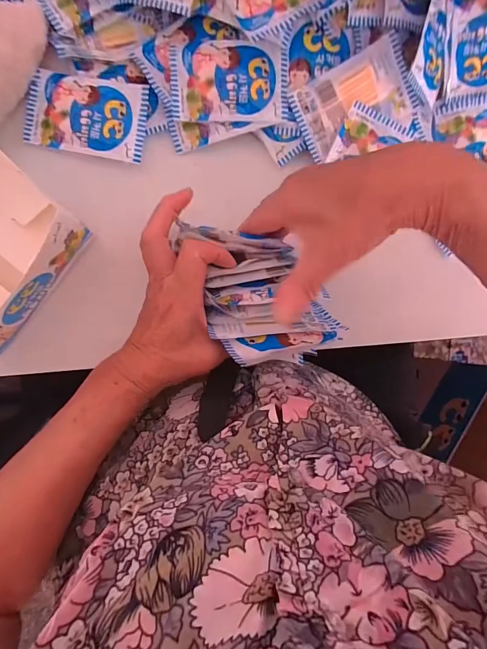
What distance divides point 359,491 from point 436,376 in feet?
1.92

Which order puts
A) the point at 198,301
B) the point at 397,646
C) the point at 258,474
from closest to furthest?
1. the point at 397,646
2. the point at 258,474
3. the point at 198,301

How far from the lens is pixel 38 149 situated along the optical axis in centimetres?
31.1

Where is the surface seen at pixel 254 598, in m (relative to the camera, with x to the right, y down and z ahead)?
(0.005, 0.122, 0.158)

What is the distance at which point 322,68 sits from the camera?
1.041ft

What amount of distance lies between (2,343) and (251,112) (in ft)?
0.95

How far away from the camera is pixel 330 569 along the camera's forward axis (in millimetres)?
171

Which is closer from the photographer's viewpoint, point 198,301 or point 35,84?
point 198,301

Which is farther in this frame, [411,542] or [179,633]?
[411,542]

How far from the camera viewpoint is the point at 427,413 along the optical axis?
25.38 inches

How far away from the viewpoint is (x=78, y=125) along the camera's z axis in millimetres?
311

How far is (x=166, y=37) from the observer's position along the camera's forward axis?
31.5 centimetres

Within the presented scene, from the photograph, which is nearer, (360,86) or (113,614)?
(113,614)

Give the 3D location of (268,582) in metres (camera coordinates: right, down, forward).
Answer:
(0.012, 0.120, 0.165)

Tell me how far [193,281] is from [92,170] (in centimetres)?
14.1

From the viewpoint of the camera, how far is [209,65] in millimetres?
306

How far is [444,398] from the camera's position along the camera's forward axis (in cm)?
62.9

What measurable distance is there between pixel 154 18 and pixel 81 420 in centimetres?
35.1

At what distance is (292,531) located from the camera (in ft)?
0.62

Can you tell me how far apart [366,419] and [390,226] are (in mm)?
275

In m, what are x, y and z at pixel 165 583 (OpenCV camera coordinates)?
(-0.036, 0.120, 0.164)

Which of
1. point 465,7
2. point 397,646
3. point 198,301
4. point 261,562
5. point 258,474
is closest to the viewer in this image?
point 397,646

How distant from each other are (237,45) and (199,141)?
0.273 feet
